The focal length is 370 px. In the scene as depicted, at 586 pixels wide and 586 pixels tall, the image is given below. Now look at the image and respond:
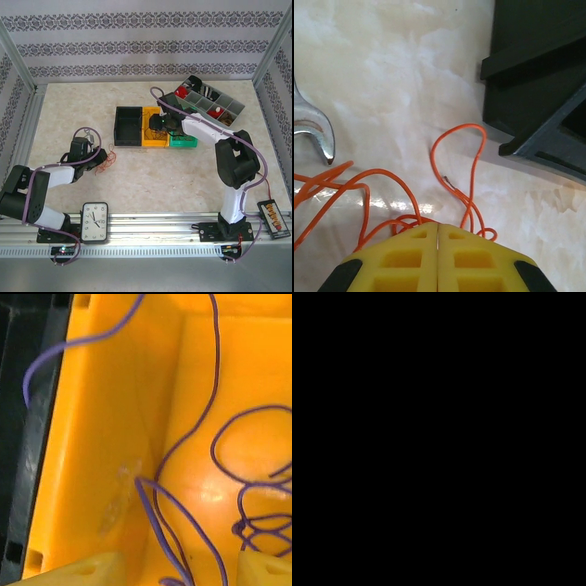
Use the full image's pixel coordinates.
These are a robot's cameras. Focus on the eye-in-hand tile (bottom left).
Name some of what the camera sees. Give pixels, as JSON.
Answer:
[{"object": "dark blue cables", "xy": [290, 525]}]

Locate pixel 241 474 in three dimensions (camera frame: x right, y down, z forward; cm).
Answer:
(4.6, 1.6, 17.2)

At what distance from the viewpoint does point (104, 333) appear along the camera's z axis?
0.124m

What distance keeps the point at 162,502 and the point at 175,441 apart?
0.105 ft

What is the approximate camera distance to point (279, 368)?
0.548ft

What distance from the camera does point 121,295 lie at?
0.129 meters

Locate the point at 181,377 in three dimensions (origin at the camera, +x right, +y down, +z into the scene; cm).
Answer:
(1.8, -3.2, 18.6)

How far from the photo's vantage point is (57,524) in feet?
0.409

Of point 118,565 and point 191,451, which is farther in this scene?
point 191,451

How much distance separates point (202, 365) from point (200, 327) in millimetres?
20

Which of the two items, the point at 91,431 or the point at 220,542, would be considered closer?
the point at 91,431

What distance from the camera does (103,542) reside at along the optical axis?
0.496ft

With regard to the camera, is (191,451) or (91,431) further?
(191,451)

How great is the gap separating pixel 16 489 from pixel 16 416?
113 millimetres

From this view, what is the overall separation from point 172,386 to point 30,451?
0.082 meters

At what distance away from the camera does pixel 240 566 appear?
8.9 cm

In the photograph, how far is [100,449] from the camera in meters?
0.136

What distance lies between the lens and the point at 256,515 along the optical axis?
16.8 cm
